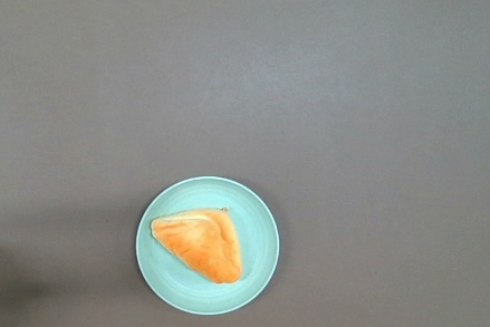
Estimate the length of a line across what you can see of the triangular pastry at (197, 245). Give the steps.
Actual size ≈ 9.8 cm
Endpoints: (188, 210), (206, 278)
Size in pixels = √((206 − 188)² + (278 − 210)²) = 70 px
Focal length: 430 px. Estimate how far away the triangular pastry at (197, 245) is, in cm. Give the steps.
Distance = focal length × actual size ÷ size in pixels = 430 × 9.8 ÷ 70 = 60.2 cm
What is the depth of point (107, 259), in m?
0.633
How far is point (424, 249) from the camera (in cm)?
62.4
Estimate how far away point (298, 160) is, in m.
0.602
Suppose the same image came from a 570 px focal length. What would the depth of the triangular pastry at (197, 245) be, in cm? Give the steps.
Distance = focal length × actual size ÷ size in pixels = 570 × 9.8 ÷ 70 = 79.8 cm
